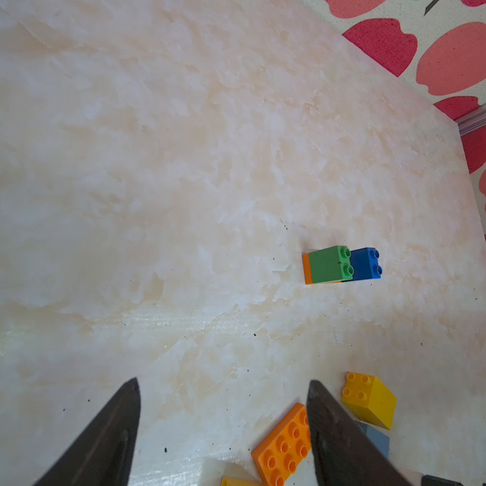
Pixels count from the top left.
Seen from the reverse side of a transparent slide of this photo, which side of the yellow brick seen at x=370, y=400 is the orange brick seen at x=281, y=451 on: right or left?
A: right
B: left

A

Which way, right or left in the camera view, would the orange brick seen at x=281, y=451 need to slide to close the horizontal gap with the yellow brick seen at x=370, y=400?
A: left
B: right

B

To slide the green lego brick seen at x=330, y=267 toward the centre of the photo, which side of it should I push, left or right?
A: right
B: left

A

